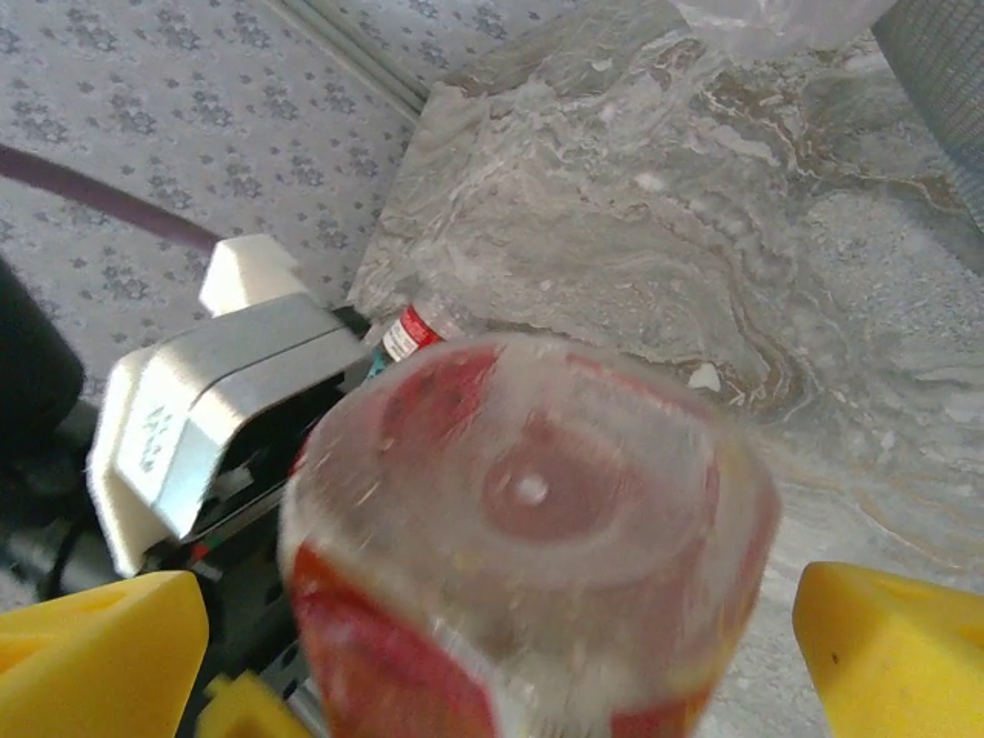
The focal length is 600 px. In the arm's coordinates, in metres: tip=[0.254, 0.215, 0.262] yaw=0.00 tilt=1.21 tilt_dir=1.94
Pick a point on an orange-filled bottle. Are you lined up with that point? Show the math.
Orange-filled bottle: pixel (575, 580)
Going straight down, the gripper lands at: (500, 596)
Error right in the picture ≈ 0.020 m
Error up in the picture ≈ -0.003 m
Picture right, in the arm's axes = (cos(yaw), sin(yaw)) = (cos(0.00), sin(0.00)) = (1.000, 0.000)
Picture up, in the arm's axes = (-sin(yaw), cos(yaw)) = (0.000, 1.000)
Move = error right × picture right + error up × picture up = 0.020 × (1.000, 0.000) + (-0.003) × (0.000, 1.000) = (0.020, -0.003) m
Target = tip + move = (0.254, 0.215) + (0.020, -0.003) = (0.274, 0.212) m
Distance to move = √(0.020² + (-0.003)²) = 0.02022 m
Lined up (within 0.02 m)? 0.02022 ≥ 0.02, so no
